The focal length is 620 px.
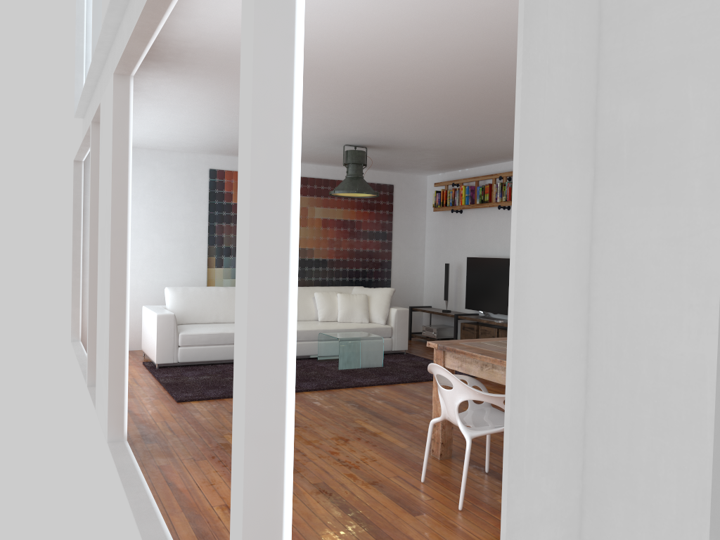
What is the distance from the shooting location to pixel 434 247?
9.45m

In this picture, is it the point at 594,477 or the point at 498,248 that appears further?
the point at 498,248

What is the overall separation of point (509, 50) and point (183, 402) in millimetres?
3692

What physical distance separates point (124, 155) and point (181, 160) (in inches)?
179

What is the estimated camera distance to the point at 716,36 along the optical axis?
19.4 inches

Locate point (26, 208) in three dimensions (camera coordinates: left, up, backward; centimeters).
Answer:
(448, 83, -838)

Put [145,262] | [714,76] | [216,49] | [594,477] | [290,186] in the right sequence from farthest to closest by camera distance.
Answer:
[145,262] > [216,49] > [290,186] > [594,477] > [714,76]

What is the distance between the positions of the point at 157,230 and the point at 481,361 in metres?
5.42

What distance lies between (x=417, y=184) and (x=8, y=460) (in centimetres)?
657

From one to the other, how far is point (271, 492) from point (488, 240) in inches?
289

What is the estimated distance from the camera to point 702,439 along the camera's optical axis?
0.50 m

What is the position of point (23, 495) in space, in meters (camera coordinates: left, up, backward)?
(3.95, -2.65, -7.32)

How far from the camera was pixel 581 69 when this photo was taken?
0.58m

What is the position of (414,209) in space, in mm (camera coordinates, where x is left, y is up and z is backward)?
(-835, 932, -9551)

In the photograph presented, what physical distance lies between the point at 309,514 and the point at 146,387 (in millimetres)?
3183

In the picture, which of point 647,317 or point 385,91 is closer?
point 647,317

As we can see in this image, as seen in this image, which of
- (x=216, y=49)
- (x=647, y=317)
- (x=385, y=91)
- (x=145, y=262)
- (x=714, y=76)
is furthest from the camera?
(x=145, y=262)

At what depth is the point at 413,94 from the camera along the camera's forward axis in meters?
4.75

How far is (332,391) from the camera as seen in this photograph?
5749 mm

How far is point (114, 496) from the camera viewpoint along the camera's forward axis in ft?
25.8

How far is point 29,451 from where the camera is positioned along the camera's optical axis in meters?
7.66

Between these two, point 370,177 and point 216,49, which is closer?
point 216,49

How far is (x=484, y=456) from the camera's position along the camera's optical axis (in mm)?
4014
